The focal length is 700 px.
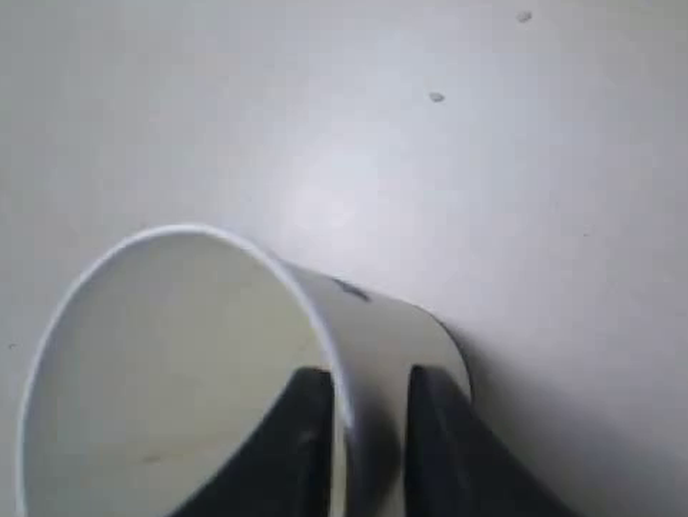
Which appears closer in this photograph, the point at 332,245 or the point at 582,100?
the point at 582,100

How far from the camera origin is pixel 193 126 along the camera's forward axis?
28.6 cm

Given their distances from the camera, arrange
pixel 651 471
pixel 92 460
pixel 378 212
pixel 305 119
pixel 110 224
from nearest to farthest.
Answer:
pixel 92 460
pixel 651 471
pixel 378 212
pixel 305 119
pixel 110 224

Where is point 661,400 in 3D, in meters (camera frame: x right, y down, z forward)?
(0.074, 0.033, 0.164)

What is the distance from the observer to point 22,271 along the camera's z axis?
0.324 m

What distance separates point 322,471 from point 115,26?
0.976 ft

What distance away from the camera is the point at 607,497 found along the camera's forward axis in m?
0.165

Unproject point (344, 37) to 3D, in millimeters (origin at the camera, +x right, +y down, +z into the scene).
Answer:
(0, -80, 253)

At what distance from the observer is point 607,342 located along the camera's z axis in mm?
174

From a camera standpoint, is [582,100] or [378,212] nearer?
[582,100]

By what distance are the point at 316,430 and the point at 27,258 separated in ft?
0.881

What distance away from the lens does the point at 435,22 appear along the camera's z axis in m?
0.231

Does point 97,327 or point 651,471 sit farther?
point 651,471

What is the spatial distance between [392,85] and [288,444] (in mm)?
167

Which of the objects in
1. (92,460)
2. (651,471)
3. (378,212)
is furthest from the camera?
(378,212)

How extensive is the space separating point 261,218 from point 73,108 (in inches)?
5.66

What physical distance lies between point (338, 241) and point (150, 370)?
95mm

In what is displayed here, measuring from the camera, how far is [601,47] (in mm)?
195

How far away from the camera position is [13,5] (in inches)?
15.92

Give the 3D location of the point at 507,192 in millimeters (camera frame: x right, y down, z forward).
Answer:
(47, -19, 200)

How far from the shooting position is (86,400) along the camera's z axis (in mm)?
136

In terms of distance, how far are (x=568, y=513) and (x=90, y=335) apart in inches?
3.71

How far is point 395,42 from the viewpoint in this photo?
0.239 metres
